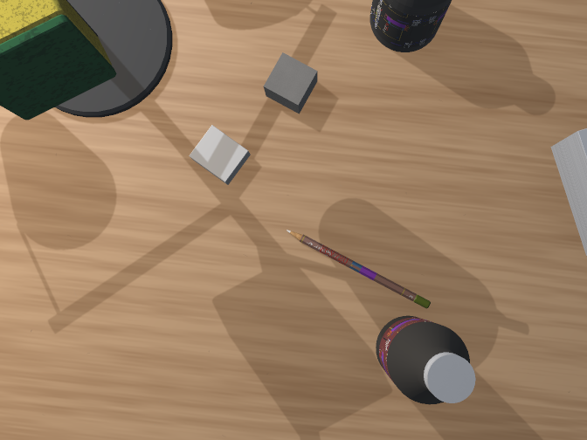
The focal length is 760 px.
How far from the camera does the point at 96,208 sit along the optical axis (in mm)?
725

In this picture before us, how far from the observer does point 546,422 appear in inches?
27.35

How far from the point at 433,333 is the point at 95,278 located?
334 mm

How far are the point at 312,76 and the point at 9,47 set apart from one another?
1.106 feet

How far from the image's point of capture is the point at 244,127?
727 mm

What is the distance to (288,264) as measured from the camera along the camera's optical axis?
71.5cm

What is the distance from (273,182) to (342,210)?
0.070 m

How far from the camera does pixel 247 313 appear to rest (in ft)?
2.336

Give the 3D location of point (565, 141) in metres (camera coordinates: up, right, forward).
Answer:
(0.070, 0.242, 0.675)

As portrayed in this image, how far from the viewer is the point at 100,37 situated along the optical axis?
0.725 meters

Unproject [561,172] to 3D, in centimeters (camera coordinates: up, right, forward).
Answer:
(4.4, 25.0, 70.8)

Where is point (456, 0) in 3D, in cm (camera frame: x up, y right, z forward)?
(21.1, 15.7, 73.1)

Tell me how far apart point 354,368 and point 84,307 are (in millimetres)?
257

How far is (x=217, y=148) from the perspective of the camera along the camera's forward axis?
2.308 ft

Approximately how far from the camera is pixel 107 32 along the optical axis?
28.53 inches

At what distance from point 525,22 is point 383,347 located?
343 mm

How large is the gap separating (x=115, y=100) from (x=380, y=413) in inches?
14.97

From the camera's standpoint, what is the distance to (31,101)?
0.476m
